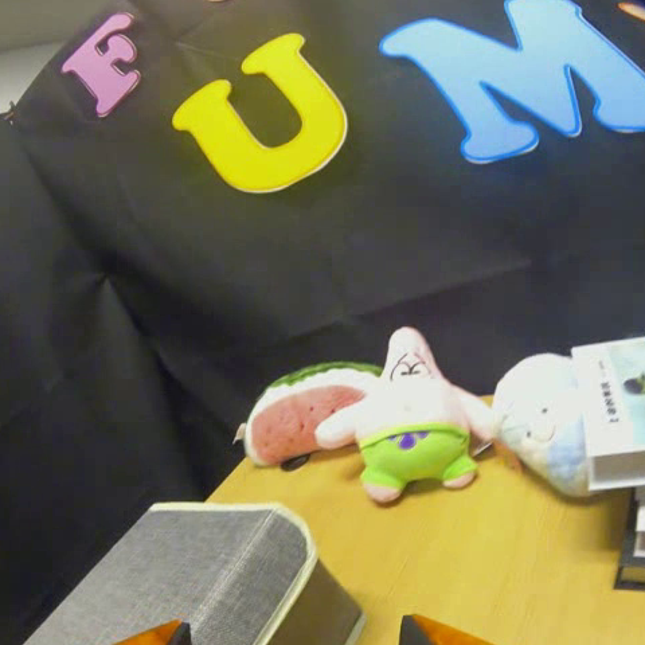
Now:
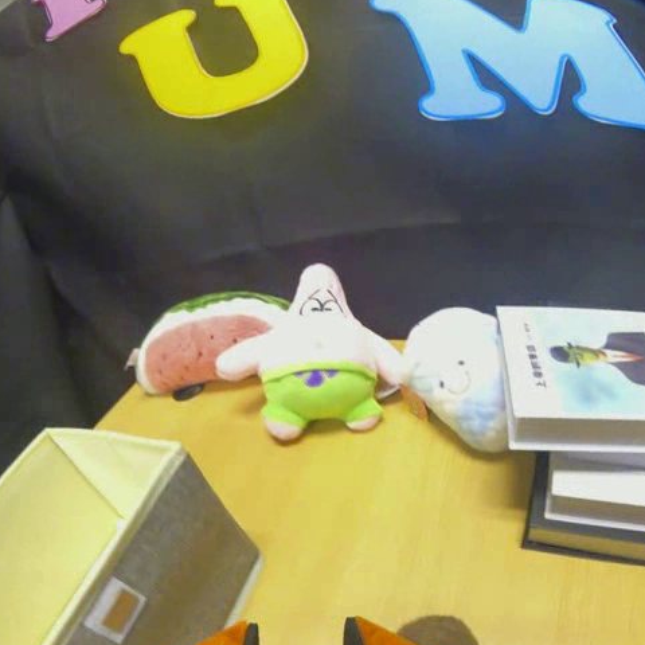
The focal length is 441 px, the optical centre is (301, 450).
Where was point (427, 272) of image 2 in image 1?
[507, 323]
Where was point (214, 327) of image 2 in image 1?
[312, 398]
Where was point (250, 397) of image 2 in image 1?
[351, 464]
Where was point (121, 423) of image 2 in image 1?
[231, 495]
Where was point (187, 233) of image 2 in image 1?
[278, 309]
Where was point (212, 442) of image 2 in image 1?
[318, 509]
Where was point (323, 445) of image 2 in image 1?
[421, 505]
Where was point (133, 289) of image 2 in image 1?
[237, 367]
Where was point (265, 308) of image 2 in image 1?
[359, 376]
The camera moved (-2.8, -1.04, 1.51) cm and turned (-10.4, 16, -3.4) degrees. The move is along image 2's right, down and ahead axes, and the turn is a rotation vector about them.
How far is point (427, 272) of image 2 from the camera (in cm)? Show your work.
In image 1: (507, 323)
Lens distortion: too large to triangulate
Estimated depth ≈ 55.4 cm
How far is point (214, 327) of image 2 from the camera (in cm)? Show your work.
In image 1: (312, 398)
Lens distortion: too large to triangulate
Estimated depth ≈ 57.7 cm
